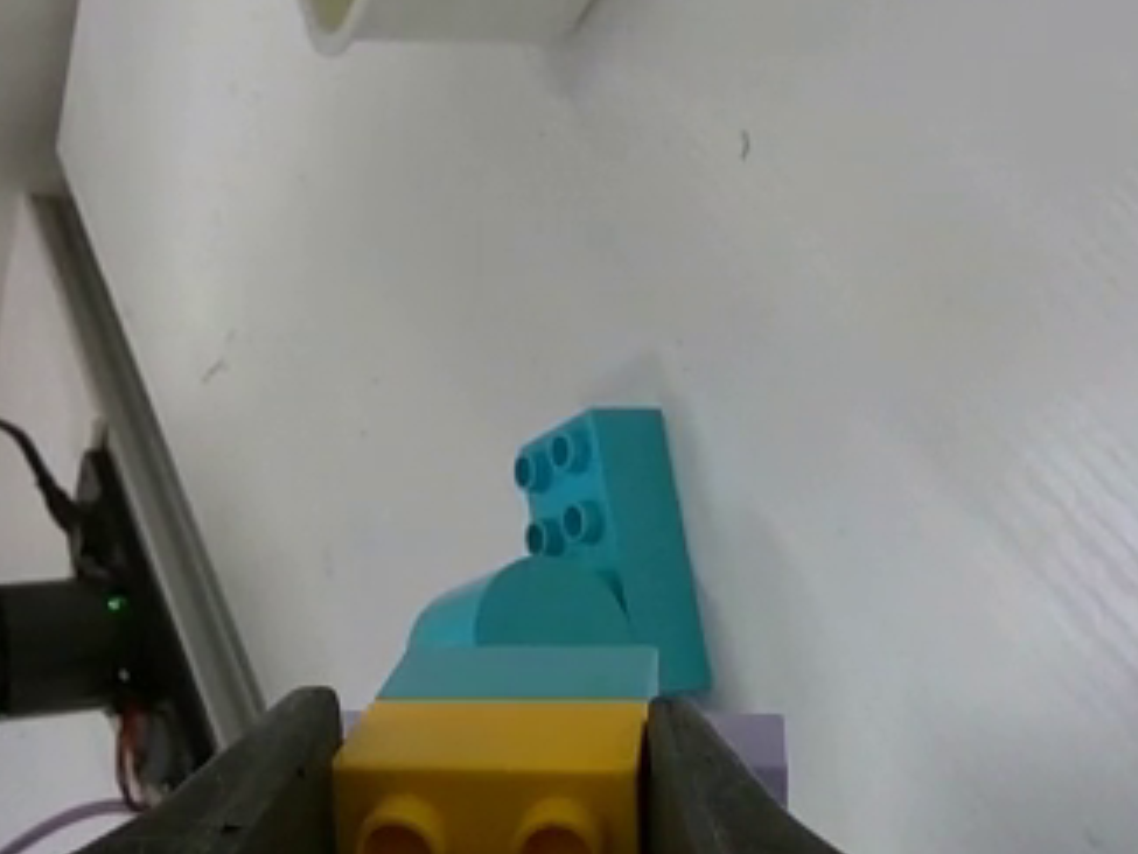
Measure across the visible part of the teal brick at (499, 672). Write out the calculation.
Actual size ≈ 3.0 cm
Edges: (397, 672), (656, 672)
Apparent size = 656 - 397 = 259 px
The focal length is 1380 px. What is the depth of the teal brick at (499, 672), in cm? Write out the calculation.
Depth = focal length * actual size / apparent size = 1380 * 3.0 / 259 = 16.0 cm
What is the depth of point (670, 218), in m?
0.303
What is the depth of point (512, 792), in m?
0.135
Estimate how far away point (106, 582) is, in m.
0.629
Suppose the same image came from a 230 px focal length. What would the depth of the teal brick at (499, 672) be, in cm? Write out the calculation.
Depth = focal length * actual size / apparent size = 230 * 3.0 / 259 = 2.7 cm
